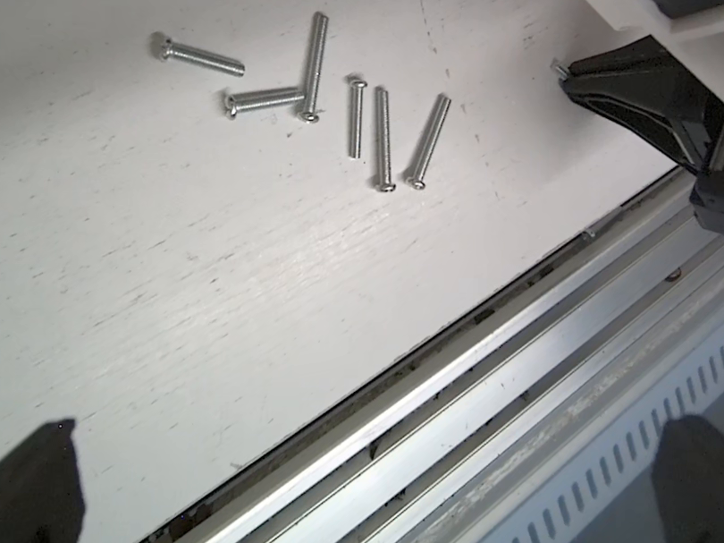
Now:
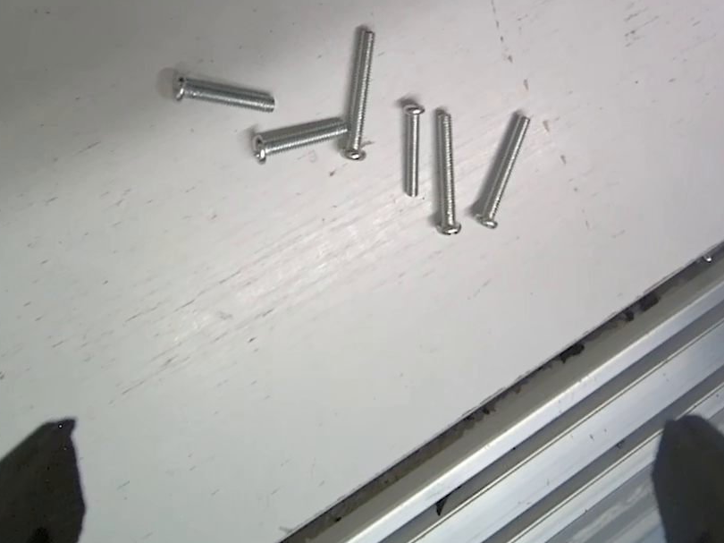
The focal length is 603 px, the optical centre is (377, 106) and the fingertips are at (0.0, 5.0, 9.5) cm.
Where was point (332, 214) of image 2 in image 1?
[288, 170]
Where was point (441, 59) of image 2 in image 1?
[381, 46]
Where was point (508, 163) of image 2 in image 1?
[434, 137]
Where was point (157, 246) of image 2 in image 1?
[136, 189]
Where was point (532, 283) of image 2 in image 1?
[452, 243]
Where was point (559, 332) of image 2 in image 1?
[473, 288]
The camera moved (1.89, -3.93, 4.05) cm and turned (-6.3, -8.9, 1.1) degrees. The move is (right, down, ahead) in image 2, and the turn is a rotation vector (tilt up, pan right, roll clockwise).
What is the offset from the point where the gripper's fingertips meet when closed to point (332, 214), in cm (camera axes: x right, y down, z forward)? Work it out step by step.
Match in image 1: (288, 170)
Lens distortion: small
Corrected for the turn = (288, 170) rotated by (6.3, 8.9, -1.1) degrees = (383, 104)
Parallax in y = 104 − 214 = -110 px
Pixels from centre = 104 − 106 = -2 px
Depth = (focal length × move down − pixels from centre × move ahead) ÷ parallax = (603 × (-3.93) − (-2) × 4.05) ÷ (-110) = (-2369.79 − (-8.1)) ÷ (-110) = -2361.69 ÷ (-110) = 21.5 cm
Right of the camera ≈ -1.6 cm
Down from the camera ≈ 3.6 cm
Offset = (right, down, depth) − fingertips = (-1.6, 3.6, 21.5) − (0.0, 5.0, 9.5) = (-1.6, -1.4, 12.0) cm
If I closed now, would that point be between the fingertips? no
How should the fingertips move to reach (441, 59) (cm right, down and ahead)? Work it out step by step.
Match in image 1: (381, 46)
Lens distortion: small
Corrected for the turn = (381, 46) rotated by (6.3, 8.9, -1.1) degrees = (475, -24)
Parallax in y = -24 − 59 = -83 px
Pixels from centre = -24 − 106 = -130 px
Depth = (focal length × move down − pixels from centre × move ahead) ÷ parallax = (603 × (-3.93) − (-130) × 4.05) ÷ (-83) = (-2369.79 − (-526.5)) ÷ (-83) = -1843.29 ÷ (-83) = 22.2 cm
Right of the camera = (x − centre x) × depth ÷ focal length = (441 − 377) × 22.2 ÷ 603 = 2.4 cm
Down from the camera = (y − centre y) × depth ÷ focal length = (59 − 106) × 22.2 ÷ 603 = -1.7 cm
Offset = (right, down, depth) − fingertips = (2.4, -1.7, 22.2) − (0.0, 5.0, 9.5) = (2.4, -6.7, 12.7) cm
If I closed now, would that point be between the fingertips? no
